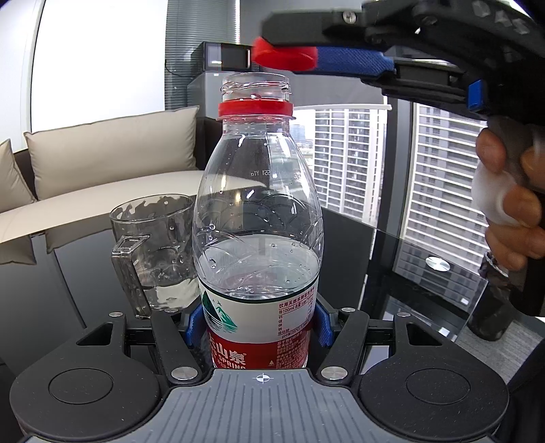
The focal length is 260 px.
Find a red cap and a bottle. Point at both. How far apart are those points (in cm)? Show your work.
Red cap: at (277, 57), depth ≈ 10.6 cm
Bottle: at (258, 228), depth ≈ 10.1 cm
Gap in the image plane ≈ 8.8 cm
Depth gap = 10.6 - 10.1 = 0.5 cm
Distance = sqrt(gap in the image plane^2 + depth gap^2) = sqrt(8.8^2 + 0.5^2) = 8.8 cm
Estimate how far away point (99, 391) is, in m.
0.048
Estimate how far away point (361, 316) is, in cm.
9.6
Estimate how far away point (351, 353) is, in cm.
7.1
